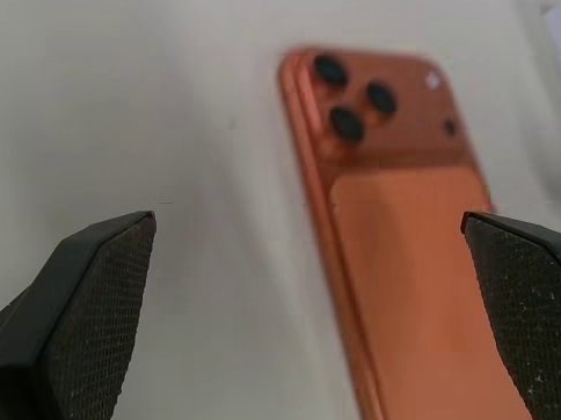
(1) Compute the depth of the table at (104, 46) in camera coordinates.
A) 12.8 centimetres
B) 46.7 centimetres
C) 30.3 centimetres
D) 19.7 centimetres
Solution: A
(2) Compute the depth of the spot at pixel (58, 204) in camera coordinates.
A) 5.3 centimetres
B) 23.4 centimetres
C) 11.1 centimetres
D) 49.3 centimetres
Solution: C
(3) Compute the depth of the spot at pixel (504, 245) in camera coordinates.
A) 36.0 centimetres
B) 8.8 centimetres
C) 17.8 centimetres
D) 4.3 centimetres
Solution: B
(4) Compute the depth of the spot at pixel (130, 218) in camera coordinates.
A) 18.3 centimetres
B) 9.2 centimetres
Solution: B
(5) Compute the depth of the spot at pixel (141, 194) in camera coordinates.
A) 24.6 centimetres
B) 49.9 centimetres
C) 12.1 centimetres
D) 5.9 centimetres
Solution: C
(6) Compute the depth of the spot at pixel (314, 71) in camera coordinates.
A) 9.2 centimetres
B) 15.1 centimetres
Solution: B
